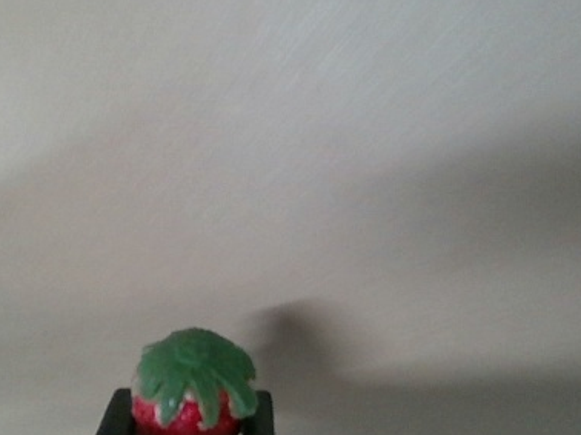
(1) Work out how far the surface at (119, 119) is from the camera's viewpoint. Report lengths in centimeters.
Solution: 19.1
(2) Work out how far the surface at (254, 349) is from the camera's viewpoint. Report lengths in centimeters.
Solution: 19.0
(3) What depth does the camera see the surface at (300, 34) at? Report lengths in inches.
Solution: 6.5
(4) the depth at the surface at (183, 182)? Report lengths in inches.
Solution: 7.4
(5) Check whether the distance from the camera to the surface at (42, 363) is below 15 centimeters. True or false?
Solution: false
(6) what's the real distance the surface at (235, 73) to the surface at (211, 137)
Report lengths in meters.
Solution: 0.021
